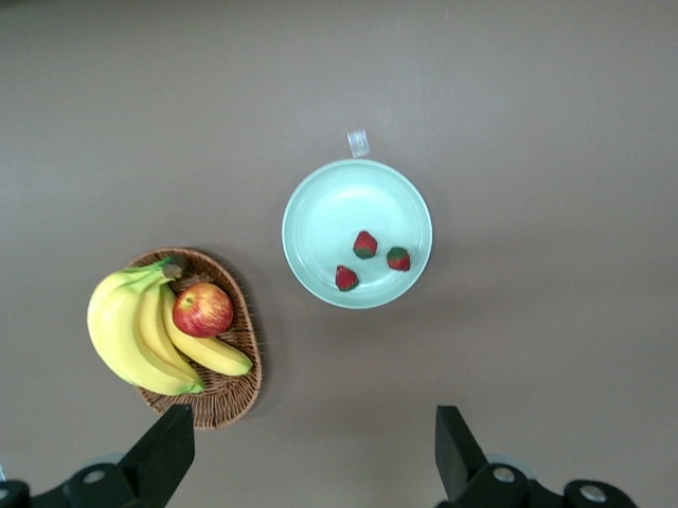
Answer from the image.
Vertical direction in the photo, the small tag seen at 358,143 to the red strawberry seen at 366,243: down.
In the camera's frame, moving the small tag seen at 358,143 to where the plate seen at 350,196 is takes 0.011 metres to the left, 0.068 metres down and 0.010 metres forward.
